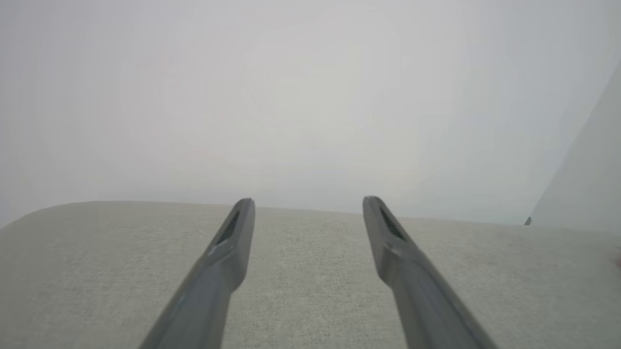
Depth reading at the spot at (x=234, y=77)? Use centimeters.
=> around 44.6 cm
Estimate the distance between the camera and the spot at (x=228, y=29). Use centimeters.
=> around 40.6 cm
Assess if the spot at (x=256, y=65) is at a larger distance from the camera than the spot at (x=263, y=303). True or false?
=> true
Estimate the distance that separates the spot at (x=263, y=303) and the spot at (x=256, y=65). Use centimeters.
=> around 35.6 cm
